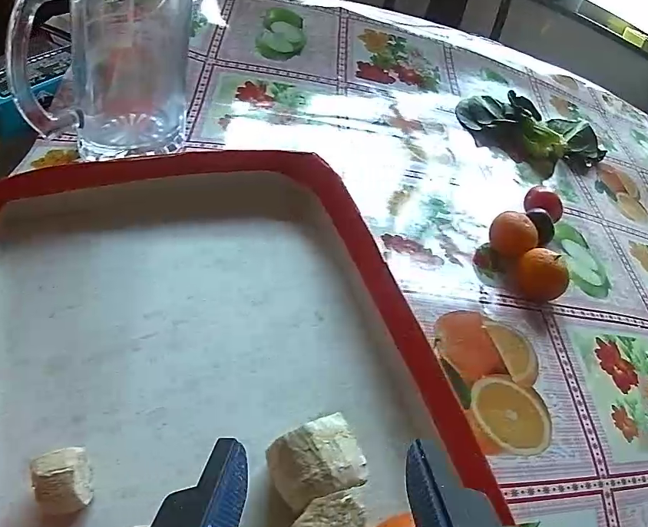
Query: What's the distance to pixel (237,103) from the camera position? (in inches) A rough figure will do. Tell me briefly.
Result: Pixel (237,103) lies at roughly 15 in from the camera.
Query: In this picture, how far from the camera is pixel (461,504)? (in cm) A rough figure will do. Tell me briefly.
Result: From the lens, pixel (461,504) is about 8 cm away.
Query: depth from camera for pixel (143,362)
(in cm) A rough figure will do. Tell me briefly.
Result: The estimated depth of pixel (143,362) from the camera is 20 cm.
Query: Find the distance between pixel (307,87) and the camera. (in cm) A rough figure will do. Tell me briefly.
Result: Along the camera's viewing axis, pixel (307,87) is 41 cm out.
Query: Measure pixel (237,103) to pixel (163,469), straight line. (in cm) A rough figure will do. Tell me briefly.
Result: The 3D distance between pixel (237,103) and pixel (163,469) comes to 31 cm.
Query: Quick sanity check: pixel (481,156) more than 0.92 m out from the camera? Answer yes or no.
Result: no
